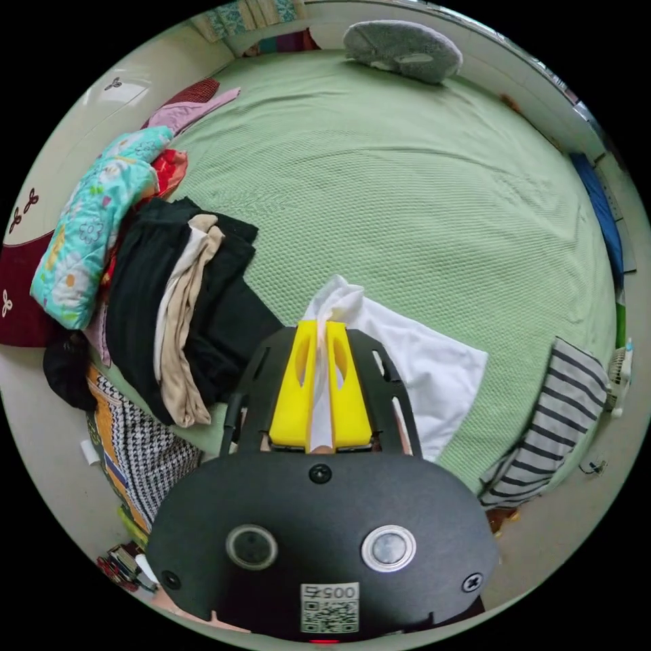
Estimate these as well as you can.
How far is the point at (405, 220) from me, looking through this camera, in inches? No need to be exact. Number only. 10
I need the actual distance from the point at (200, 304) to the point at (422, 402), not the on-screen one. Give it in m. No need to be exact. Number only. 0.34
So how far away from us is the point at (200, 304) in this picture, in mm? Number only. 230
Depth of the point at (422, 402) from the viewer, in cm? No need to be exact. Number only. 23
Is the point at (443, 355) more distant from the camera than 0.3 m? No.
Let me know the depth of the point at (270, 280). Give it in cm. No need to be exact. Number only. 26
